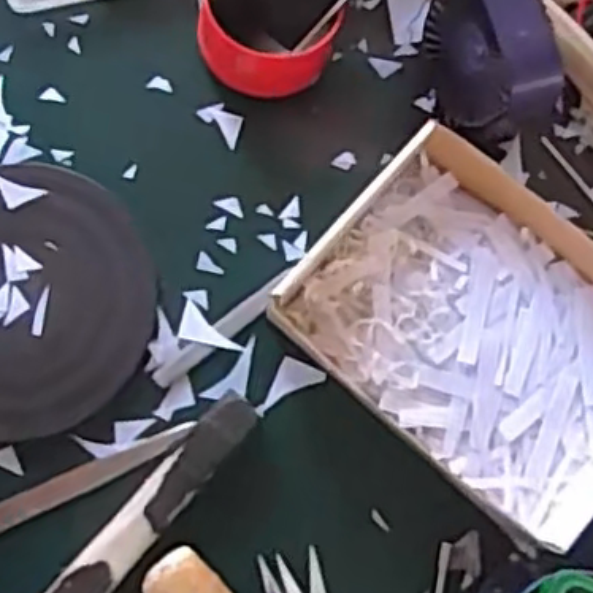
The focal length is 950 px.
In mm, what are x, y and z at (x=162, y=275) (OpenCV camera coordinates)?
(-98, -16, 689)

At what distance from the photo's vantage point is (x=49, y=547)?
2.144 feet

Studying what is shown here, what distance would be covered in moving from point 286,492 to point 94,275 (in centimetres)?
20.6

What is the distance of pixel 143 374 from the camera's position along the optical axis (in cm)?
67.6

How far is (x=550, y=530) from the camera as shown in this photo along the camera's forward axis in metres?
0.645

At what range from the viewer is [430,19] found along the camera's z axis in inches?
27.89

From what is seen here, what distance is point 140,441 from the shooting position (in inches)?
26.40

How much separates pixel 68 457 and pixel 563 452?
1.114 feet

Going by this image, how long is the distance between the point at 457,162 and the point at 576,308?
0.423ft

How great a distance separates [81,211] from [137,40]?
149 mm

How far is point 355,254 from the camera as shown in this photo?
0.669 metres

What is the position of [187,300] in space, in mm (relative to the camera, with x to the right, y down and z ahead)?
(-79, 3, 687)

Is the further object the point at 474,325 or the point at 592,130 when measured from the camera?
the point at 592,130

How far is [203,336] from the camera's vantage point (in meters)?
0.681

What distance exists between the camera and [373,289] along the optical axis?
0.666m

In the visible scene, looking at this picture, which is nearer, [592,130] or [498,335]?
[498,335]

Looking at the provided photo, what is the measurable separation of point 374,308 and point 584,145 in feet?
0.726

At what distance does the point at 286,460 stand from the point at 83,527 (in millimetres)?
148

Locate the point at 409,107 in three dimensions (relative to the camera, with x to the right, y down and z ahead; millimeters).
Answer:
(86, -145, 723)

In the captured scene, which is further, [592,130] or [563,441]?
[592,130]

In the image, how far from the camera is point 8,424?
2.166 feet
